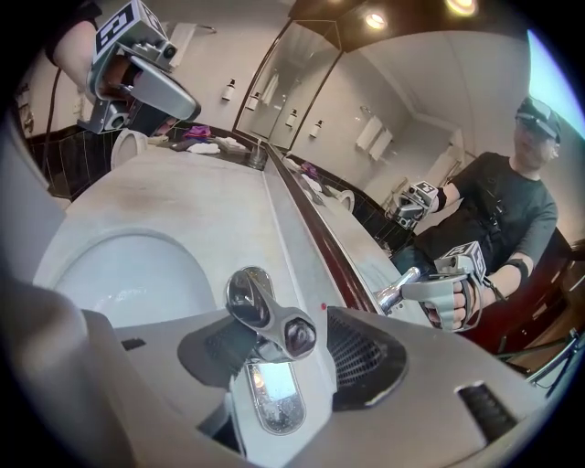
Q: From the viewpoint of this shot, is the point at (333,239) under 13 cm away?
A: Nope
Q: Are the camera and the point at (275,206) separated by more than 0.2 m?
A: Yep
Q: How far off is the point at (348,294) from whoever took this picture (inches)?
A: I'd estimate 6 in.
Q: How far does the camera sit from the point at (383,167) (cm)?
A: Roughly 141 cm.
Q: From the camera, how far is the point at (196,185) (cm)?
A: 37 cm.
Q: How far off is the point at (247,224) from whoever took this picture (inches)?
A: The camera is 14 in from the point at (247,224).
